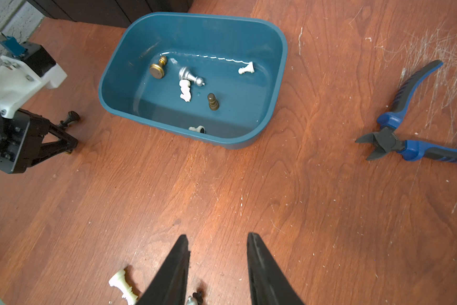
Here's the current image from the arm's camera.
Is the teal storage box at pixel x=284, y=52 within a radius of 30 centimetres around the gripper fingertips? Yes.
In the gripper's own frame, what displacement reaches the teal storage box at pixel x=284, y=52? Right: 7.2 centimetres; up: 8.6 centimetres; forward: 16.7 centimetres.
